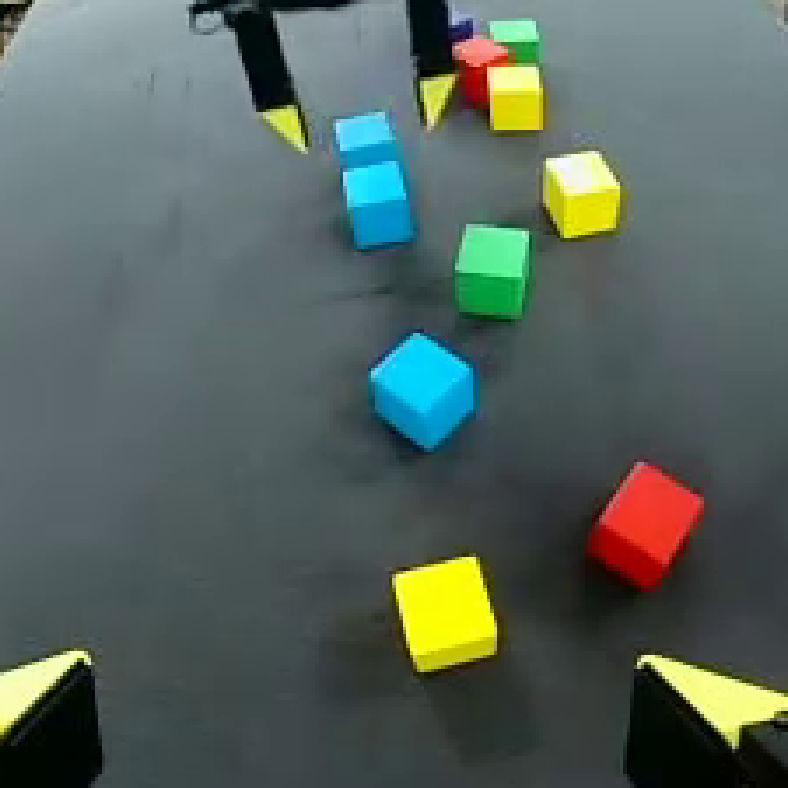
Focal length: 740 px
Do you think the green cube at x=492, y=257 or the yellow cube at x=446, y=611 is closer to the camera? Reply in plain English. The yellow cube is closer to the camera.
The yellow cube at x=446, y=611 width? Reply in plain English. About 1.2in.
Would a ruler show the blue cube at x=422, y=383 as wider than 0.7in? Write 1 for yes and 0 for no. 1
